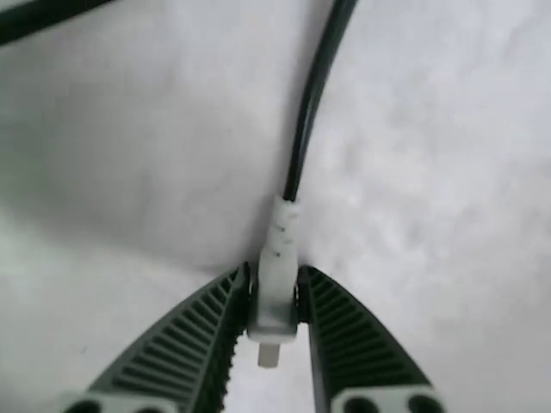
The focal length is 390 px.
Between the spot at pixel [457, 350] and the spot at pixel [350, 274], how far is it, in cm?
5.9
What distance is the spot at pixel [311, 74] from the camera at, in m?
0.095
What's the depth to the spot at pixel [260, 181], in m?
0.116
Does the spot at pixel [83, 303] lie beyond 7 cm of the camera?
Yes
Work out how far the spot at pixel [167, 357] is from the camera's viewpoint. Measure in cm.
8.8
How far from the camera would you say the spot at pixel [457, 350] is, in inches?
6.1
